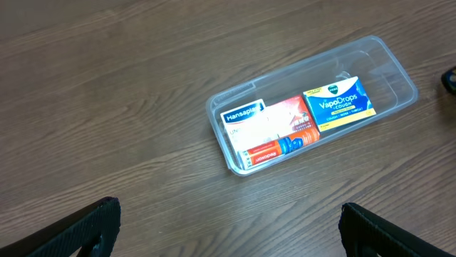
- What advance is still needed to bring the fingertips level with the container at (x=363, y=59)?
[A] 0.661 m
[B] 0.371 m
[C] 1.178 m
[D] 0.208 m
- [B] 0.371 m
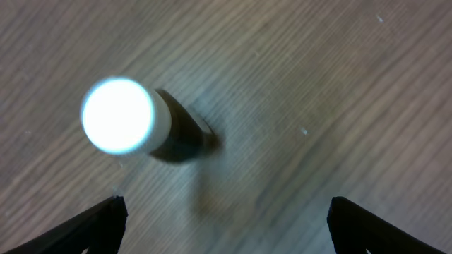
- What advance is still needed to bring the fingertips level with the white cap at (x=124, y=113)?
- 0.008 m
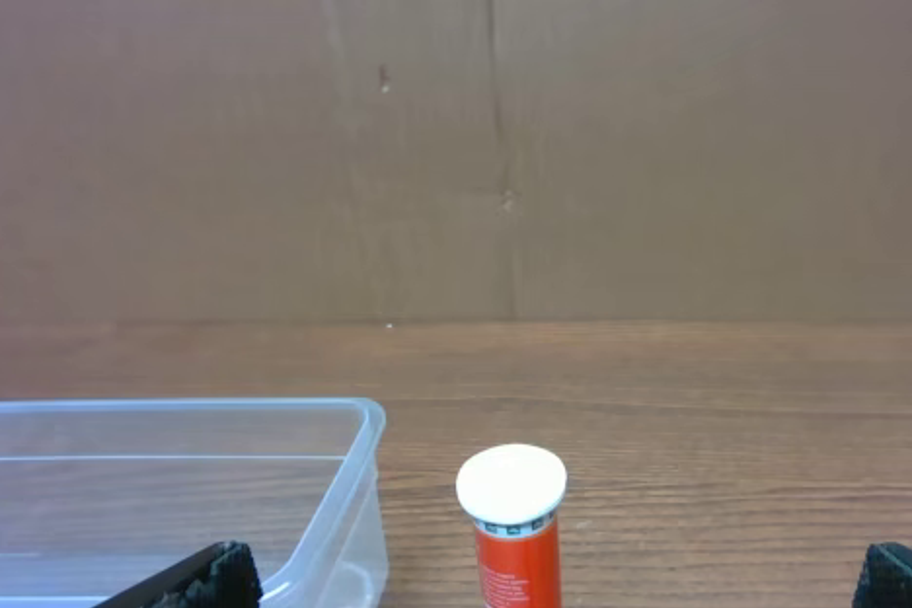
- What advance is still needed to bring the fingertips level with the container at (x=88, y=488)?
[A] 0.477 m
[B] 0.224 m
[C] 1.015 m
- [B] 0.224 m
